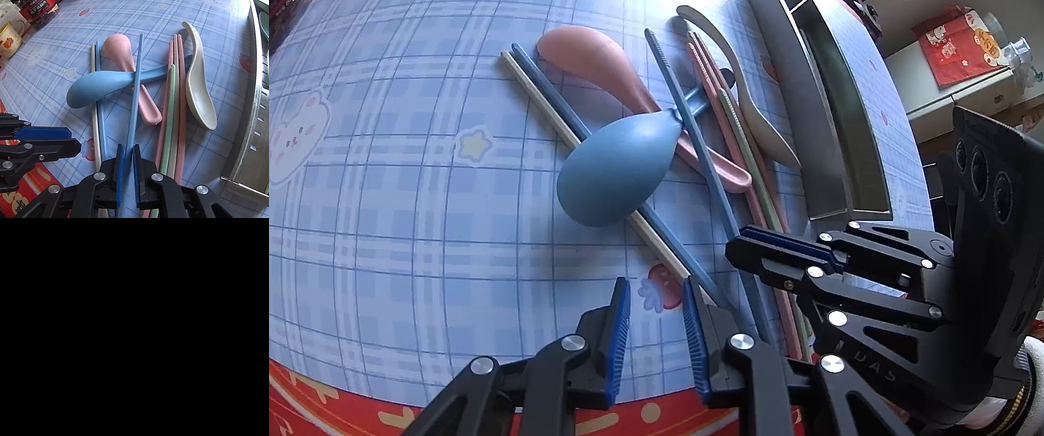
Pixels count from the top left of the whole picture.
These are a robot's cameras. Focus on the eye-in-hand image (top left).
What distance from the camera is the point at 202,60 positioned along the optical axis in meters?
0.137

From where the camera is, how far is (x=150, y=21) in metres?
0.196

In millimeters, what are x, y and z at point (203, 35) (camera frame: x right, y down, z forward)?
(94, -99, 165)

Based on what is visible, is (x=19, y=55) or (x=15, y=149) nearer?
(x=15, y=149)

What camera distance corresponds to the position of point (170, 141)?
0.395 feet

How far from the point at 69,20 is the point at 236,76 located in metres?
0.335

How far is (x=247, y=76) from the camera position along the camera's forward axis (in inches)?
5.16

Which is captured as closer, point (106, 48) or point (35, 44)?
point (106, 48)

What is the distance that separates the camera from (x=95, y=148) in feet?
0.458

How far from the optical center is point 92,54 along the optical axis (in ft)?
0.625

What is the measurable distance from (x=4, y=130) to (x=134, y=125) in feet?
0.432

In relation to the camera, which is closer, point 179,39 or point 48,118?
point 179,39

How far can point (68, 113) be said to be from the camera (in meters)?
0.169

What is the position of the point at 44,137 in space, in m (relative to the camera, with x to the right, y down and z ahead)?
(-0.089, 0.028, 0.124)

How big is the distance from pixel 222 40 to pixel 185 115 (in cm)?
12.7

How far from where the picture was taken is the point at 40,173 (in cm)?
15.0

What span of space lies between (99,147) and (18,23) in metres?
0.422
